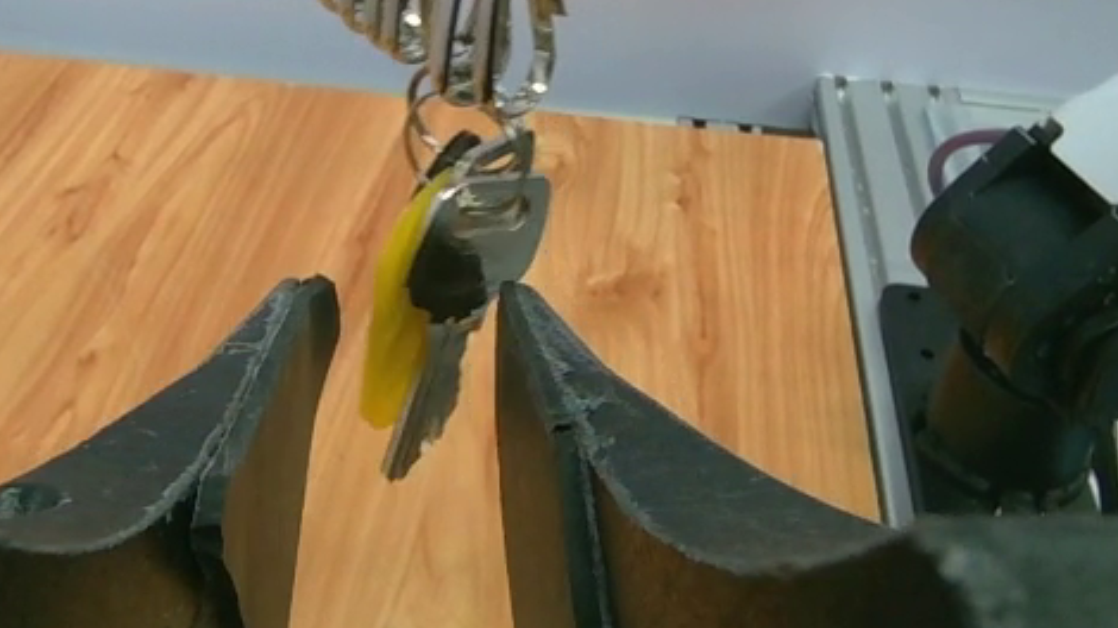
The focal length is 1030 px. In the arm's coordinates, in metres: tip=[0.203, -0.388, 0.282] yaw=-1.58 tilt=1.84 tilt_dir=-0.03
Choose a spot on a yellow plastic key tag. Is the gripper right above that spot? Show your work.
Yellow plastic key tag: at (396, 341)
Going straight down, the gripper lands at: (401, 303)
Gap right in the picture ≈ 0.000 m
Gap up in the picture ≈ -0.015 m
Picture right, in the arm's axes = (cos(yaw), sin(yaw)) = (cos(-1.58), sin(-1.58)) = (-0.009, -1.000)
Picture up, in the arm's axes = (-sin(yaw), cos(yaw)) = (1.000, -0.009)
Move = gap right × picture right + gap up × picture up = 0.000 × (-0.009, -1.000) + (-0.015) × (1.000, -0.009) = (-0.015, 0.000) m
New position = tip + move = (0.203, -0.388) + (-0.015, 0.000) = (0.188, -0.388) m
Length of the move = √((-0.015)² + 0.000²) = 0.015 m
Lined up (within 0.02 m)? 0.015 < 0.02, so yes
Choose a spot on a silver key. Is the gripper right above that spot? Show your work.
Silver key: at (486, 215)
Going straight down, the gripper lands at: (401, 303)
Gap right in the picture ≈ 0.012 m
Gap up in the picture ≈ -0.009 m, ignoring height (the point only appears above the landing spot because of the viewpoint)
Picture right, in the arm's axes = (cos(yaw), sin(yaw)) = (cos(-1.58), sin(-1.58)) = (-0.009, -1.000)
Picture up, in the arm's axes = (-sin(yaw), cos(yaw)) = (1.000, -0.009)
Move = gap right × picture right + gap up × picture up = 0.012 × (-0.009, -1.000) + (-0.009) × (1.000, -0.009) = (-0.009, -0.012) m
New position = tip + move = (0.203, -0.388) + (-0.009, -0.012) = (0.194, -0.400) m
Length of the move = √((-0.009)² + (-0.012)²) = 0.015 m
Lined up (within 0.02 m)? 0.015 < 0.02, so yes
